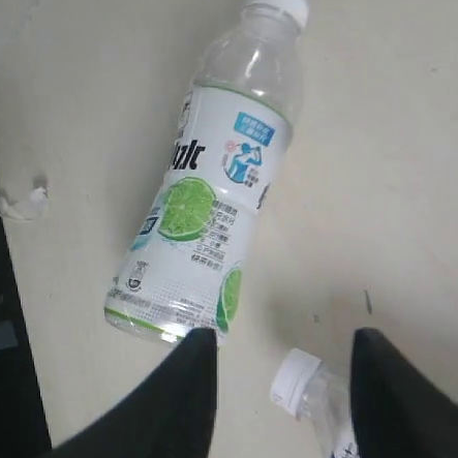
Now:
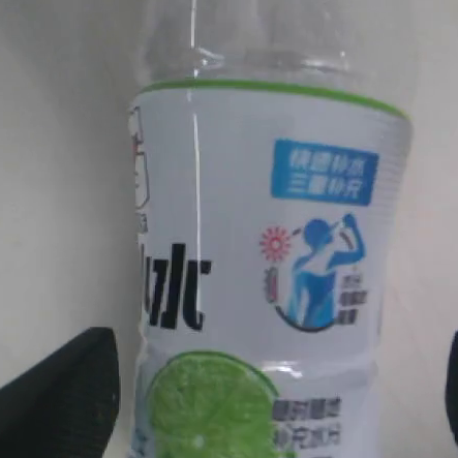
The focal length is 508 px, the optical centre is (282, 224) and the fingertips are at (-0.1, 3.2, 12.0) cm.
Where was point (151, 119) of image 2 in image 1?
[196, 96]
